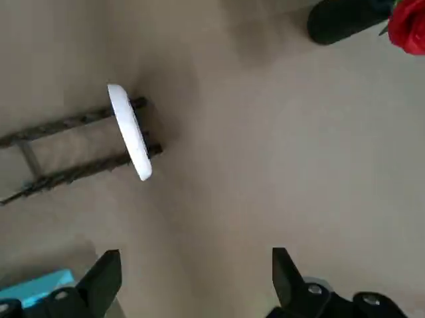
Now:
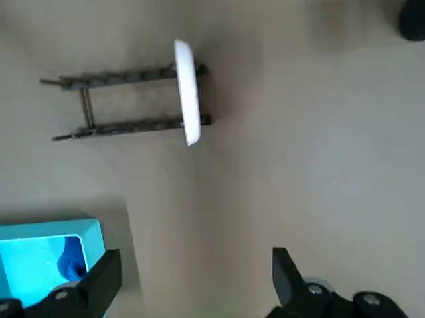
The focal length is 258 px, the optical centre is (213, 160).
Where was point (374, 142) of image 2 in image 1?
[313, 137]
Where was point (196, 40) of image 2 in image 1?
[132, 75]
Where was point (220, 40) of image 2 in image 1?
[154, 72]
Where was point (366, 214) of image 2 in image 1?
[321, 202]
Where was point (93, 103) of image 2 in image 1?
[38, 155]
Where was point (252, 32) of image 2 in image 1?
[183, 59]
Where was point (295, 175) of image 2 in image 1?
[251, 182]
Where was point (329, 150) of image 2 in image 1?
[276, 153]
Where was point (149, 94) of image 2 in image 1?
[94, 135]
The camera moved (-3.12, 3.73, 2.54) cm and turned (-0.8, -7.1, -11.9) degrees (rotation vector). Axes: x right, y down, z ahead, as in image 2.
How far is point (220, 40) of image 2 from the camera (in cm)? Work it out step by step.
In image 1: (154, 72)
Lens distortion: small
Without the rotation = (154, 72) rotated by (0.8, 7.1, 11.9) degrees = (206, 63)
Parallax in y = 63 − 40 = 23 px
Pixels from centre = 63 − 160 = -97 px
Depth = (focal length × move down − pixels from centre × move ahead) / parallax = (258 × 3.73 − (-97) × 2.54) / 23 = (962.34 − (-246.38)) / 23 = 1208.72 / 23 = 52.6 cm
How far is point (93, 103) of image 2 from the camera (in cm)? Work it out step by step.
In image 1: (38, 155)
Lens distortion: small
Without the rotation = (38, 155) rotated by (0.8, 7.1, 11.9) degrees = (86, 122)
Parallax in y = 122 − 103 = 19 px
Pixels from centre = 122 − 160 = -38 px
Depth = (focal length × move down − pixels from centre × move ahead) / parallax = (258 × 3.73 − (-38) × 2.54) / 19 = (962.34 − (-96.52)) / 19 = 1058.86 / 19 = 55.7 cm
